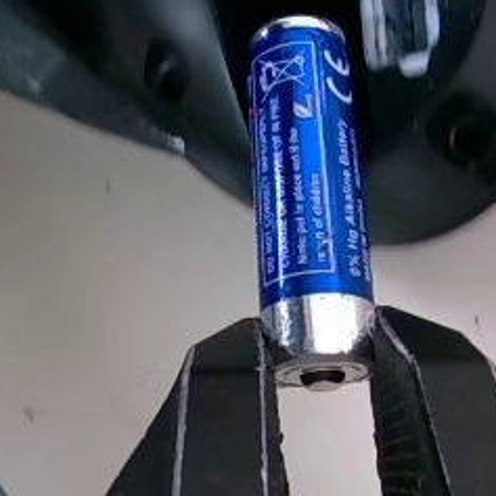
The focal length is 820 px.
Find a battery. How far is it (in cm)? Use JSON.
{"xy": [317, 310], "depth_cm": 9.7}
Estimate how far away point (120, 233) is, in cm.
15.8
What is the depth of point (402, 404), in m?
0.080
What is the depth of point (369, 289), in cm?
10.2
